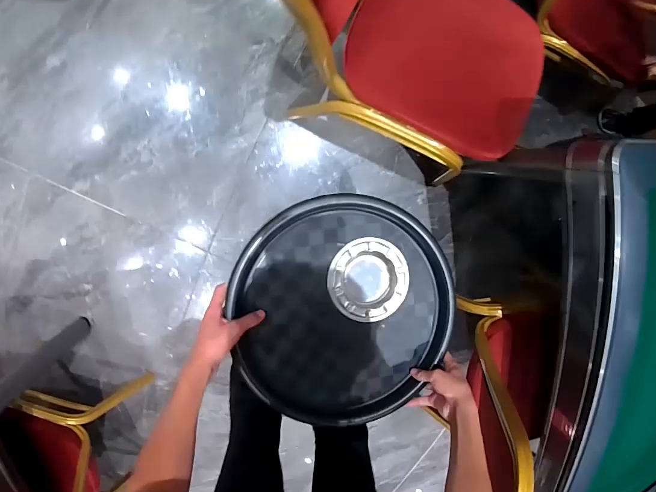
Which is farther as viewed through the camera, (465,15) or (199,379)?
(465,15)

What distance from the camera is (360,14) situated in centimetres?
66.3

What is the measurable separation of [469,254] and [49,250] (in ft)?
4.54

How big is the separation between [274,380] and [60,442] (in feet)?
2.42

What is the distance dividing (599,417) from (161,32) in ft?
4.60

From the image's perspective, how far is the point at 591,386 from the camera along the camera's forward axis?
18.39 inches

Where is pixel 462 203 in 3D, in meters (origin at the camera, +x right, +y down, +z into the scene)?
(0.422, -0.138, 1.108)

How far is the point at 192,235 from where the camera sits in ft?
3.52

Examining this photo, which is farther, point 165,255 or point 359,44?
point 165,255

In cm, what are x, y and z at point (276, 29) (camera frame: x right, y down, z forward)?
(-13.2, -63.8, 94.6)

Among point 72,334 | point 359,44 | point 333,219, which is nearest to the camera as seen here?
point 333,219

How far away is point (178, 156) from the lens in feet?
3.34

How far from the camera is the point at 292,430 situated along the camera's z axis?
3.982 ft

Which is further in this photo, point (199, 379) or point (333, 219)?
point (333, 219)

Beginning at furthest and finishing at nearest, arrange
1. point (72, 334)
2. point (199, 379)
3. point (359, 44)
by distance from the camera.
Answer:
1. point (72, 334)
2. point (359, 44)
3. point (199, 379)

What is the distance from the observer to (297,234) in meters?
0.56

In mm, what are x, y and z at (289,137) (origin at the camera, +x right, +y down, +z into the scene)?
(-104, -312, 1025)

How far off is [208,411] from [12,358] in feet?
2.70

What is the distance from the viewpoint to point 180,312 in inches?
43.20

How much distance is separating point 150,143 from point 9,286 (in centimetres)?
76.4

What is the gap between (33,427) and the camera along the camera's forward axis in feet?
2.23

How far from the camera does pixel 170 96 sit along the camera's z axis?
962 mm

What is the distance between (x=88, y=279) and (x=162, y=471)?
0.95 metres
